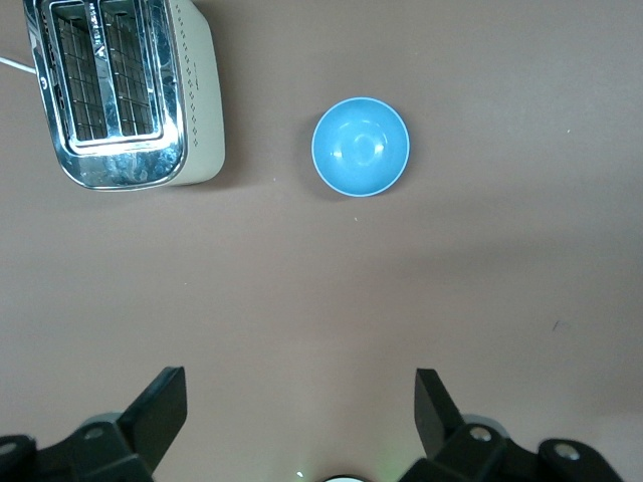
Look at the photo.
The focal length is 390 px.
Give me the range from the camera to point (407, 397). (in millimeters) 660mm.
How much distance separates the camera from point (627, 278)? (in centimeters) 61.2cm.
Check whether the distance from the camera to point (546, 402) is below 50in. Yes.
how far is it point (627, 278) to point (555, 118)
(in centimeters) 28.0cm.
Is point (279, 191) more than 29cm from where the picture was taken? Yes.
